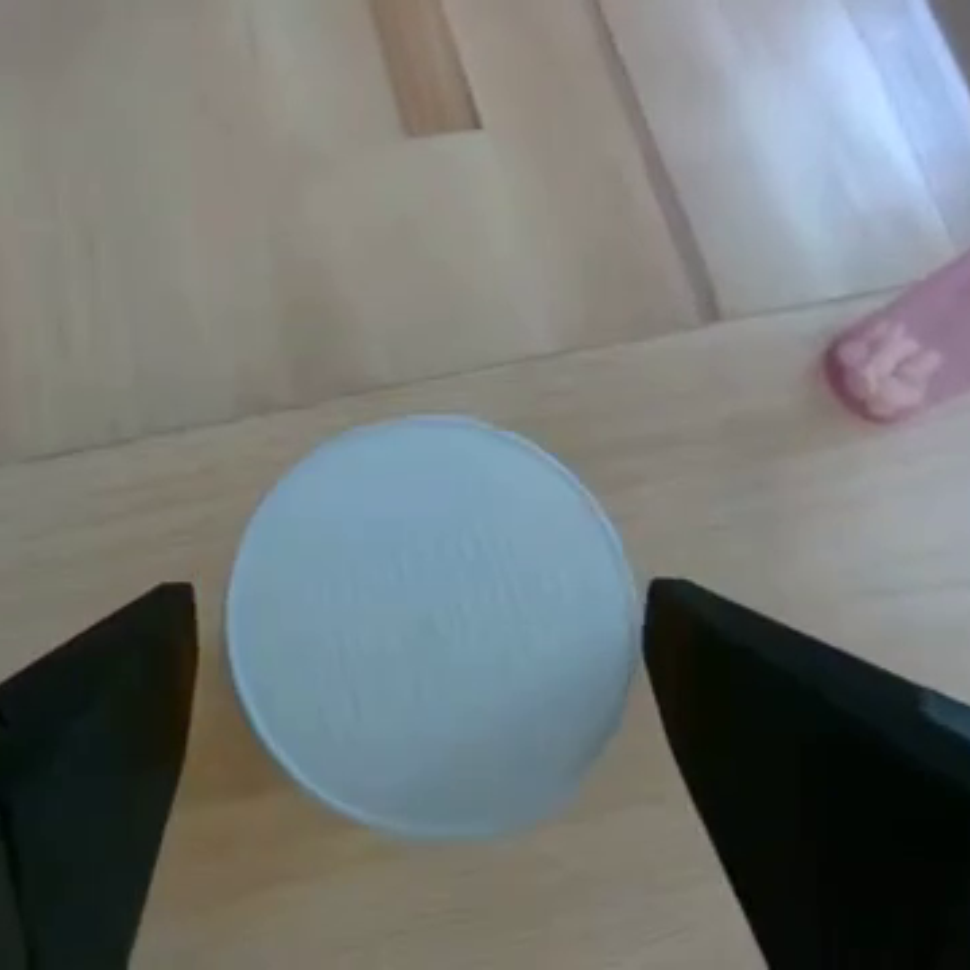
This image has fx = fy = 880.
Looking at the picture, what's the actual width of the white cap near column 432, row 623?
4.8 centimeters

